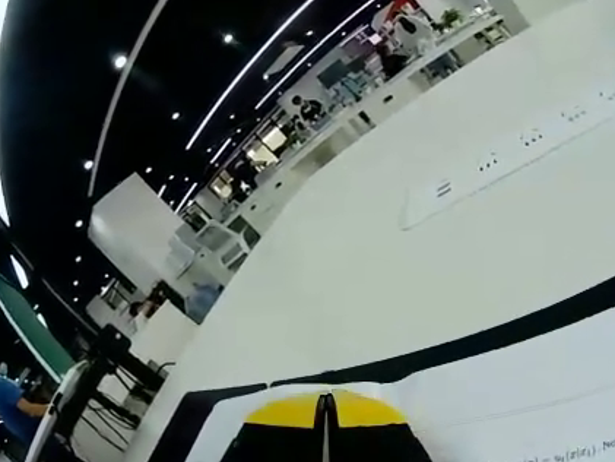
- the depth at point x=547, y=348? A rough figure will do.
- 7 cm
- the depth at point x=120, y=255? A rough figure will do.
- 397 cm
- the depth at point x=193, y=405? A rough figure will do.
- 27 cm
- the depth at point x=81, y=402? A rough figure will do.
- 28 cm
- the depth at point x=460, y=16? A rough figure will do.
- 366 cm
